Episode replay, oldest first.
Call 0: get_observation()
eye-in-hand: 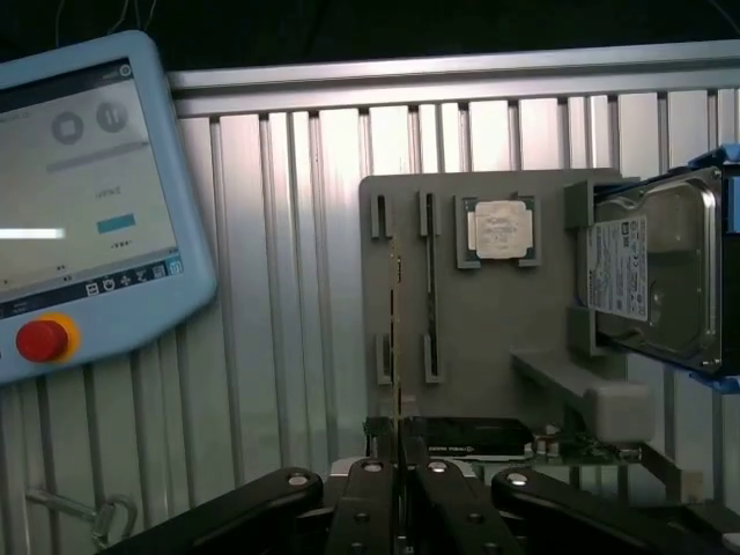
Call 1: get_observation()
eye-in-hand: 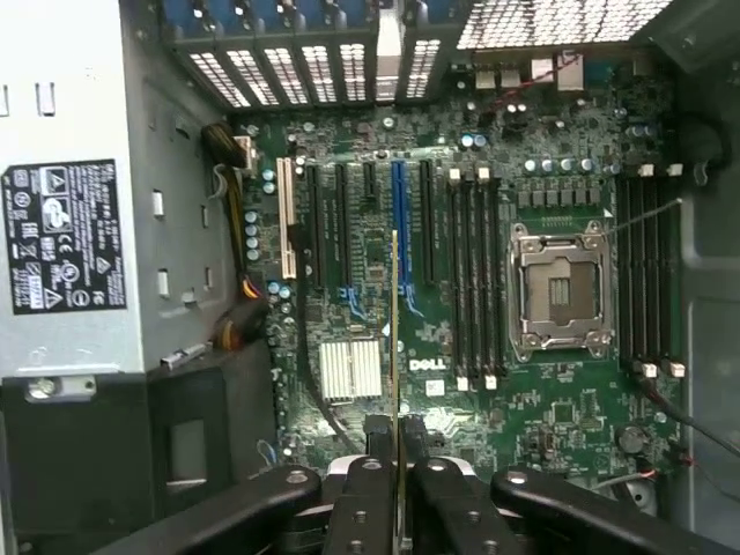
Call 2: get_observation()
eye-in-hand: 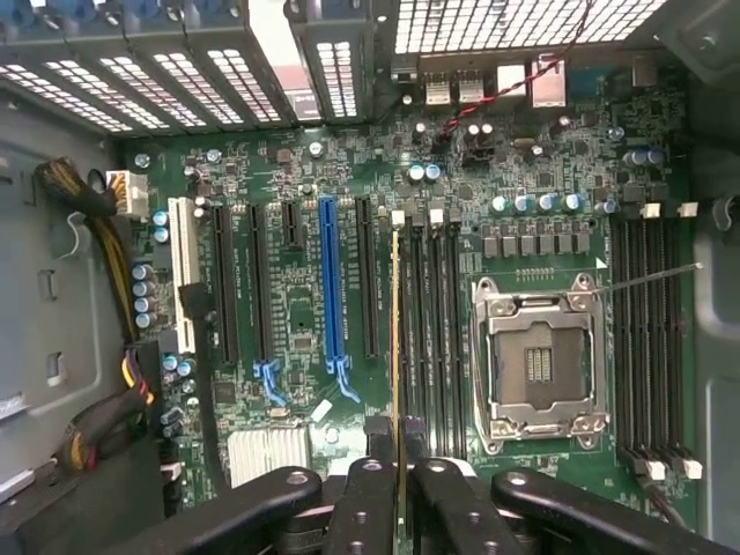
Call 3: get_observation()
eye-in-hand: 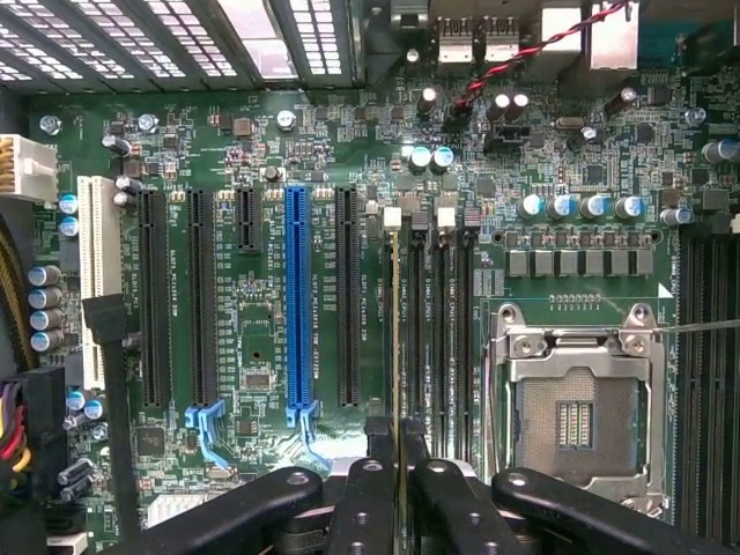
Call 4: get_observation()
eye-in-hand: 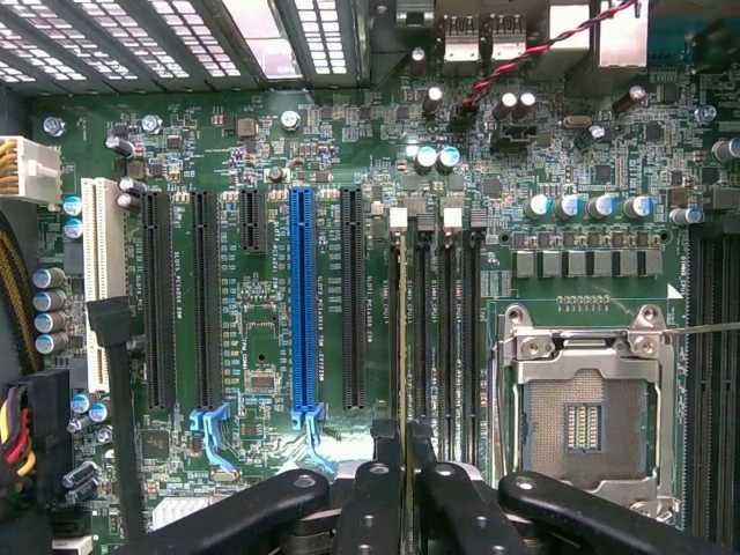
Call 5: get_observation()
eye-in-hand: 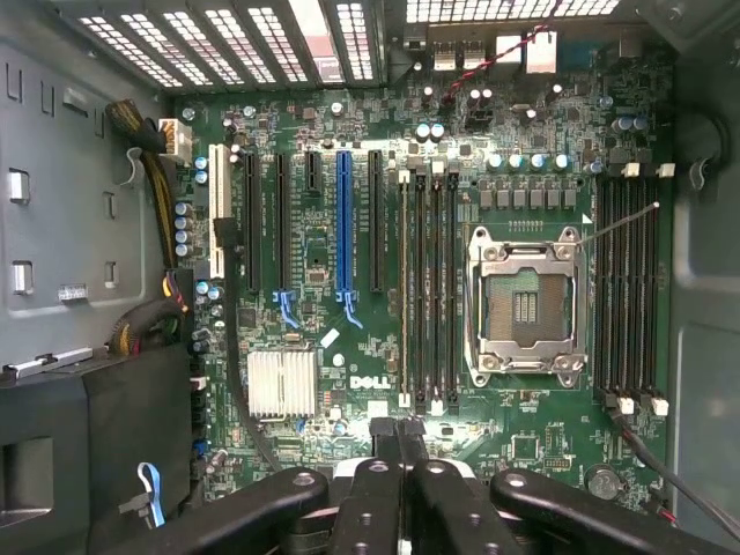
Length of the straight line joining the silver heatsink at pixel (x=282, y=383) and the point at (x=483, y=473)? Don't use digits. One hundred forty-five millimetres.
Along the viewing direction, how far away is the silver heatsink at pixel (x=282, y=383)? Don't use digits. Two hundred ninety-eight millimetres.
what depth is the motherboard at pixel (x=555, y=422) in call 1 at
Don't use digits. Three hundred forty-four millimetres.
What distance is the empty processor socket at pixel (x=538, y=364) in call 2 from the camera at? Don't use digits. Two hundred sixty-one millimetres.
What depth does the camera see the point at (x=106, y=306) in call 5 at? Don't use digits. Two hundred forty-seven millimetres.
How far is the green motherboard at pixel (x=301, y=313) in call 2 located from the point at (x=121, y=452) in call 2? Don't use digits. One hundred twelve millimetres.
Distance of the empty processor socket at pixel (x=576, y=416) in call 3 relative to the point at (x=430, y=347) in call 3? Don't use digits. Sixty-nine millimetres.
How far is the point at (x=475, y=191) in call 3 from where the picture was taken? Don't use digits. One hundred ninety-one millimetres.
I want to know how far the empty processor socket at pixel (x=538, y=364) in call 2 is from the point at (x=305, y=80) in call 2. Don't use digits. One hundred ninety-five millimetres.
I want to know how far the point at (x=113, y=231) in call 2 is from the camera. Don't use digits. Two hundred forty-two millimetres.
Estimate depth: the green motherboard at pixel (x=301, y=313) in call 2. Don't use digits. Two hundred sixty-four millimetres.
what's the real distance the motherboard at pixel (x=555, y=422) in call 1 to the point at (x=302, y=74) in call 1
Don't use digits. Three hundred three millimetres.
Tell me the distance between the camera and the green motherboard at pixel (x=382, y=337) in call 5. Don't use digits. Three hundred one millimetres.
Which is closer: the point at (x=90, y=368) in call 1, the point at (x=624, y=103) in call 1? The point at (x=90, y=368) in call 1.
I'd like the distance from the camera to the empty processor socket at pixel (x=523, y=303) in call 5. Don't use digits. Two hundred ninety-one millimetres.
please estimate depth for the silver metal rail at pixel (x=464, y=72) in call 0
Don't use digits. Three hundred fifty-nine millimetres.
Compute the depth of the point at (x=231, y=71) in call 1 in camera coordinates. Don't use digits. Two hundred sixty-four millimetres.
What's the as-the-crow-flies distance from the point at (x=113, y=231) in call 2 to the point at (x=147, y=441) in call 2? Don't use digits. One hundred twelve millimetres.
